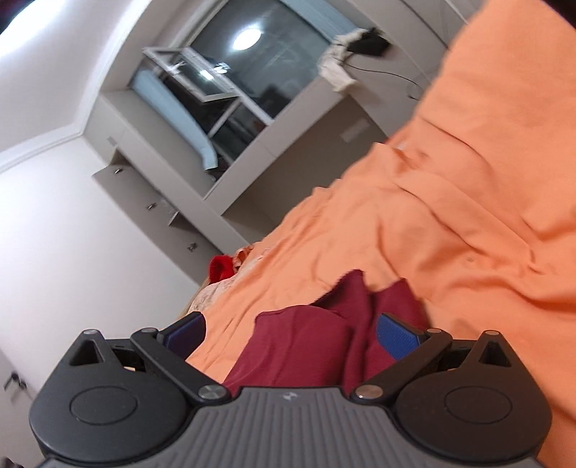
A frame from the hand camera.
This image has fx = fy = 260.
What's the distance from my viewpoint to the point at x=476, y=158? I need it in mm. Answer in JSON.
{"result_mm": 221}
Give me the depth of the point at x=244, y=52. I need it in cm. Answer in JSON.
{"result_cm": 206.4}
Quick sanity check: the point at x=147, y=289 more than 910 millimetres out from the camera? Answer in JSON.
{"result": true}
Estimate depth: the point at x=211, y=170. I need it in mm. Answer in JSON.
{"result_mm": 2086}
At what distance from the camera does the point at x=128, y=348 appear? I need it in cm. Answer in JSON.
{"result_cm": 7.3}
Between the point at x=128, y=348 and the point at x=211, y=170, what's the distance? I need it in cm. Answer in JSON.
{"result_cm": 221.3}
